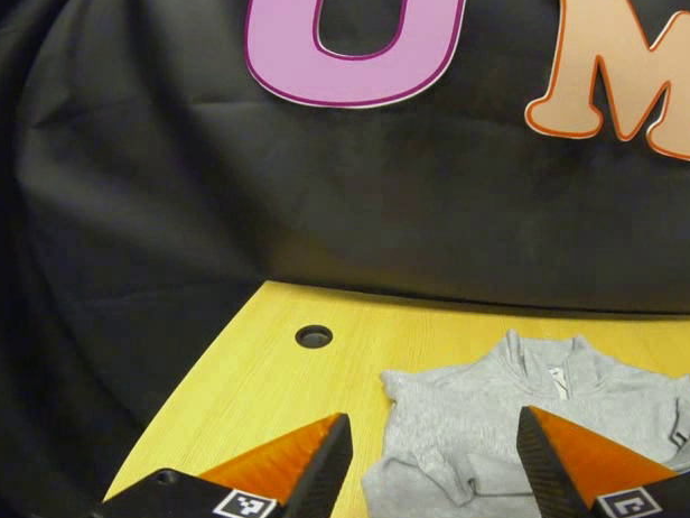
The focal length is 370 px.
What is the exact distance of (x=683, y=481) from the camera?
4.4cm

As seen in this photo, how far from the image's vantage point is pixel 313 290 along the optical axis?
0.593 m

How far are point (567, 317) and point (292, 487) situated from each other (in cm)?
53.9

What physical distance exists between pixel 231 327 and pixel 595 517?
50.7cm

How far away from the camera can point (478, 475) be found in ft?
0.870

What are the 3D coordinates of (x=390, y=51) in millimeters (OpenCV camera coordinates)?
(37, -281, 360)

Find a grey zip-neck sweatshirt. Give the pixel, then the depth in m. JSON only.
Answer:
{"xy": [503, 435], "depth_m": 0.305}

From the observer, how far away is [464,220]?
0.465m

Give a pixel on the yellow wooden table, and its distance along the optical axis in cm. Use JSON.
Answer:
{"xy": [255, 391], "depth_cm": 38.7}

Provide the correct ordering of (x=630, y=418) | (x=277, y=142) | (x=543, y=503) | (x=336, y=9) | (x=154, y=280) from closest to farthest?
(x=543, y=503)
(x=630, y=418)
(x=336, y=9)
(x=277, y=142)
(x=154, y=280)

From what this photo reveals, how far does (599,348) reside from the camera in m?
0.408

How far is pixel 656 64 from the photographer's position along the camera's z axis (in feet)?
0.861

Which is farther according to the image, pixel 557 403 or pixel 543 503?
pixel 557 403

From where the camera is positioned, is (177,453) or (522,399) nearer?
(177,453)

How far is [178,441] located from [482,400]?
13.55 inches

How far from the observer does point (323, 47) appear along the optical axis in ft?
1.232

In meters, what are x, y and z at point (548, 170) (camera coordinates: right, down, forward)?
(0.255, -0.133, 0.395)

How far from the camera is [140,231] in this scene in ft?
1.732

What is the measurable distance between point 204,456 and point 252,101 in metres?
0.483
